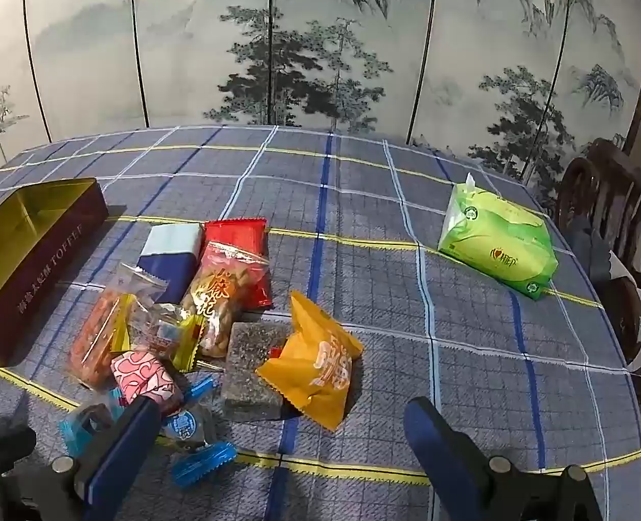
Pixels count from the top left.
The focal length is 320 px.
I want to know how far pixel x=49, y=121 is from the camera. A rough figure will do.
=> 869 millimeters
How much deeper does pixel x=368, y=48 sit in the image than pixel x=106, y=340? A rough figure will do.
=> 664 millimeters
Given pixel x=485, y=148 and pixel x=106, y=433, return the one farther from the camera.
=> pixel x=485, y=148
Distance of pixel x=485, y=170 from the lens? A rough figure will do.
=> 573 millimeters
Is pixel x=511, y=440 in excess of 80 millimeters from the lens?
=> yep
